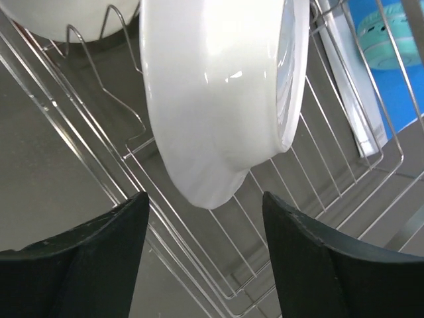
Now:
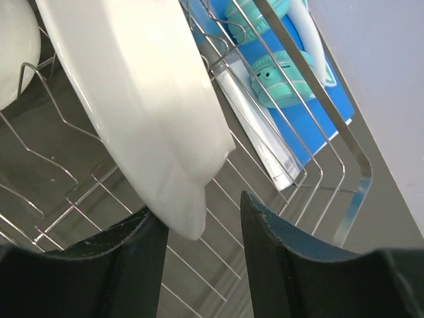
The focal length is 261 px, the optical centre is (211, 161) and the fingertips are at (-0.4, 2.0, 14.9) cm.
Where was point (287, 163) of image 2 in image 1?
[377, 130]
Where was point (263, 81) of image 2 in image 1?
[373, 37]
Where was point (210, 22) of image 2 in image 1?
out of view
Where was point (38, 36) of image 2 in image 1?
out of view
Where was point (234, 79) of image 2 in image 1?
[340, 32]
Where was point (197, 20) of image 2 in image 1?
out of view
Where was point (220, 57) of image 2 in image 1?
[330, 8]
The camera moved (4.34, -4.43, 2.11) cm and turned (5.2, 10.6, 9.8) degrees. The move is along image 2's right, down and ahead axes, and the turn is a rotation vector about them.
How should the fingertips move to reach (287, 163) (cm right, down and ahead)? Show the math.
In image 1: (377, 130)
Lens distortion: small
Corrected for the turn = (377, 130) rotated by (-5.2, -10.6, -9.8) degrees = (310, 134)
Shift in y = 134 - 163 = -29 px
Pixels from centre = 134 - 161 = -27 px
Depth = (focal length * move down - pixels from centre * move ahead) / shift = (261 * (-4.43) - (-27) * 2.11) / (-29) = (-1156.23 - (-56.97)) / (-29) = -1099.26 / (-29) = 37.9 cm
Right of the camera = (x - centre x) * depth / focal length = (287 - 211) * 37.9 / 261 = 11.0 cm
Down from the camera = (y - centre y) * depth / focal length = (163 - 161) * 37.9 / 261 = 0.3 cm
From the fingertips = (right, down, depth) - fingertips = (11.0, 0.3, 37.9) - (-0.4, 2.0, 14.9) = (11.4, -1.7, 23.0) cm
Between the fingers? no
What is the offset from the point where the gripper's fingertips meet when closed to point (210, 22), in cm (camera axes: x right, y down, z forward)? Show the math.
In image 1: out of view, so can't triangulate
Depth by eye ~ 33.1 cm
Right of the camera ~ -0.2 cm
Down from the camera ~ -17.9 cm
From the fingertips = (right, down, depth) - fingertips = (-0.2, -17.9, 33.1) - (-0.4, 2.0, 14.9) = (0.2, -19.9, 18.2) cm
Between the fingers? no
